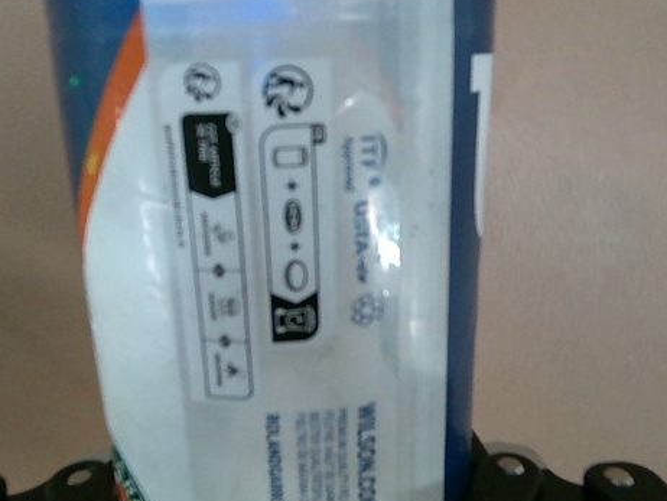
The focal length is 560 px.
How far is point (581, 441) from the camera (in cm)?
28.6
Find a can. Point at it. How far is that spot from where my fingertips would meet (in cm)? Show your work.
Where the fingertips would meet: pixel (313, 405), depth: about 16.4 cm
Can: pixel (275, 33), depth: about 7.6 cm
Ahead = object depth - fingertip depth = 7.6 - 16.4 = -8.8 cm
Right of the fingertips: about 0.1 cm
Down from the fingertips: about -8.2 cm
Total distance = sqrt(ahead^2 + right^2 + down^2) = sqrt((-8.8)^2 + 0.1^2 + (-8.2)^2) = 12.0 cm
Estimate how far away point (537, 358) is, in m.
0.282
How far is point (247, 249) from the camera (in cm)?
8.1
